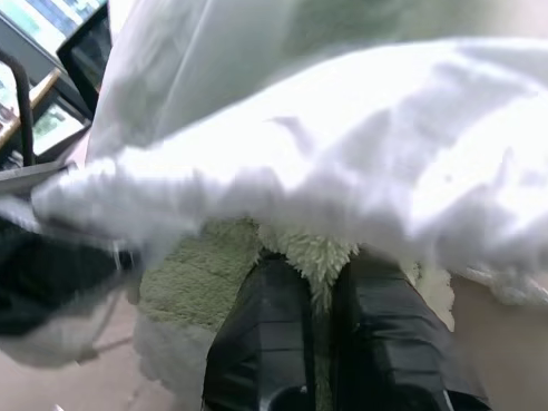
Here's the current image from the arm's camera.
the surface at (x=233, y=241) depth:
3.8 in
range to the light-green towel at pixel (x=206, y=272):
3.9 in
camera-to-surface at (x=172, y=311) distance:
4.0 in
